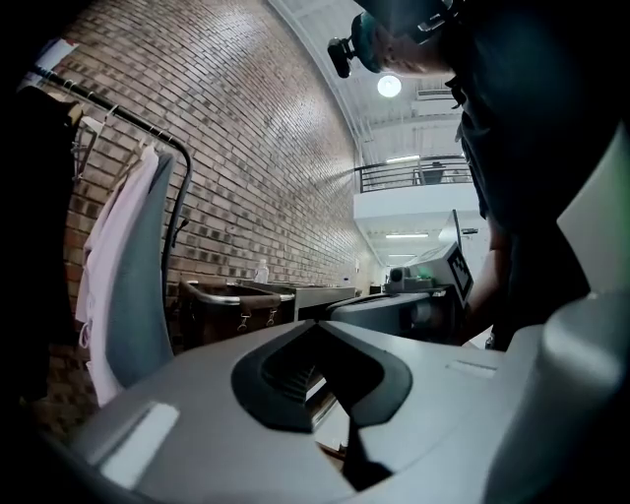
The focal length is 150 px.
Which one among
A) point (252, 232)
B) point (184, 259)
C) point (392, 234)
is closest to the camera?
point (184, 259)

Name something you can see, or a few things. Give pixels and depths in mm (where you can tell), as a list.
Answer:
- brick wall (255, 129): 882 mm
- cart (232, 295)

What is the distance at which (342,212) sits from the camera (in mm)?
2486

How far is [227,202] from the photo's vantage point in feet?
2.489

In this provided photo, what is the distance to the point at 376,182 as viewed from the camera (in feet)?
10.716

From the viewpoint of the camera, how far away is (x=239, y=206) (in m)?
0.828

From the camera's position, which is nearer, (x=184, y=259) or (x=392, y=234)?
(x=184, y=259)

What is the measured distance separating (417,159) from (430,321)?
4.140 meters

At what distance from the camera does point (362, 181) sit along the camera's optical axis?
338.0 centimetres

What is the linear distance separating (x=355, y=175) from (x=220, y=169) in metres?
3.523

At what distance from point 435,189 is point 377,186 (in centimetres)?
131.6

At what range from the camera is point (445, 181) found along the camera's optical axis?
2.455 meters

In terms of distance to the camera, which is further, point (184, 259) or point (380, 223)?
point (380, 223)

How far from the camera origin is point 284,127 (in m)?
1.171

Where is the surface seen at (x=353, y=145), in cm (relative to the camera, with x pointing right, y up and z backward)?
(112.4, 307.3, -372.8)

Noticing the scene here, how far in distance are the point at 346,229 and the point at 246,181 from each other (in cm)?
206.2

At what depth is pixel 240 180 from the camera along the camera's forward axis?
2.698ft

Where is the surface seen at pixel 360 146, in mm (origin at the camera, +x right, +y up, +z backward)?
(1383, 3180, -3875)
